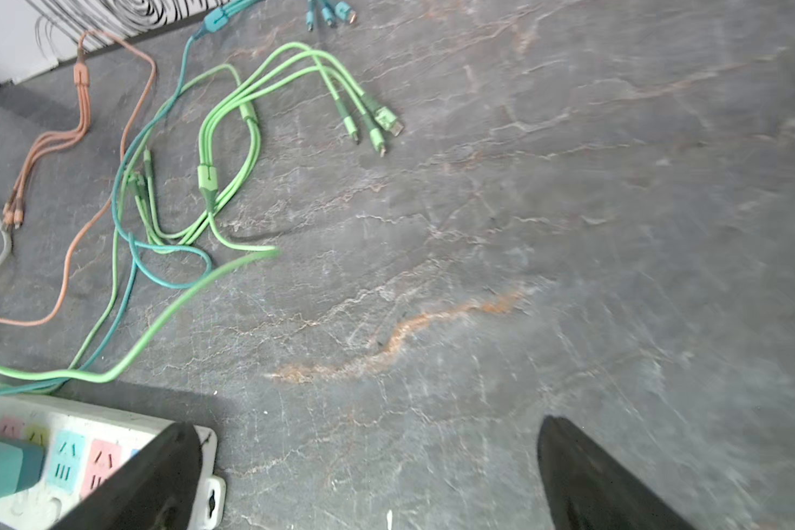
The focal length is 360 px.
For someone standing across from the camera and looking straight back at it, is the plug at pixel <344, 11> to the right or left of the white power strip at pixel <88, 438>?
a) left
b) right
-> a
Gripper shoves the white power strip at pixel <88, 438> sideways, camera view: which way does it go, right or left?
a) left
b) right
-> a
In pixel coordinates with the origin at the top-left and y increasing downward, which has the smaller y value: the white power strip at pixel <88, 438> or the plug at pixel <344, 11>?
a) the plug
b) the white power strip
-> a
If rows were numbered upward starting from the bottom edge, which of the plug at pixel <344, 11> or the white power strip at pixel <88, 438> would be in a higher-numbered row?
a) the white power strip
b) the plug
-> b
